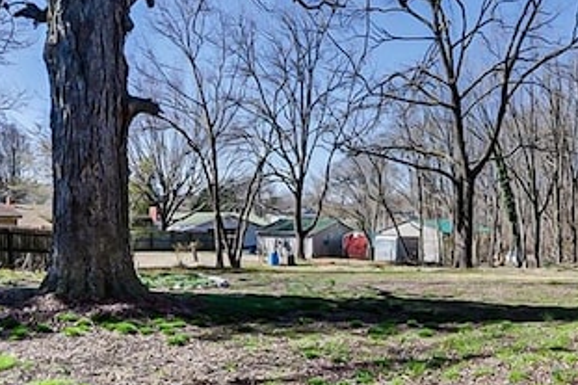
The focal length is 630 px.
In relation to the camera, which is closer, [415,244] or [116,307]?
[116,307]

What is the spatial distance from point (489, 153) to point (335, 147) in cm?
865

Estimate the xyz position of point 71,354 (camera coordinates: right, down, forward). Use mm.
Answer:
(-1480, 1117, 4394)

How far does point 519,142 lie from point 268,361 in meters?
25.6

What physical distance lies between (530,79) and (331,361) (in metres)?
18.7

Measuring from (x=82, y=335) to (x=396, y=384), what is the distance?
2506mm

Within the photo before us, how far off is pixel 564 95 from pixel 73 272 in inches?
996

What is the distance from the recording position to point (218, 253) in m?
20.1

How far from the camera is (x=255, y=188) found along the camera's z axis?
2629 centimetres

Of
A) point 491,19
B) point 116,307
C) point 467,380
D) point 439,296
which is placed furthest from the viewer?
point 491,19

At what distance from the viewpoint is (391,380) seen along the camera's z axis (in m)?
3.66

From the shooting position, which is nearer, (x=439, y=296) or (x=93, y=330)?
(x=93, y=330)

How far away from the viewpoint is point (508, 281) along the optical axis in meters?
10.7

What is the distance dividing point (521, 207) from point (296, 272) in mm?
19208

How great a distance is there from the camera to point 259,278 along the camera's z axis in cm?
1213

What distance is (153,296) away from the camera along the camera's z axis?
19.2ft

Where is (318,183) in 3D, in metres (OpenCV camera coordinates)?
(1.66, -0.44, 33.98)

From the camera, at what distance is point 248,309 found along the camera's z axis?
6187 millimetres

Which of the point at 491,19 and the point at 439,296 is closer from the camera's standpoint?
the point at 439,296

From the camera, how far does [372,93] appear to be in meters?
15.4

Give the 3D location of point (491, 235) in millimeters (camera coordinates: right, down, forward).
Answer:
(11001, 2341, 33450)

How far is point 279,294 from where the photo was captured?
25.9 ft

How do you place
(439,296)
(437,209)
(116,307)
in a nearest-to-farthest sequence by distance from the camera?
(116,307) → (439,296) → (437,209)
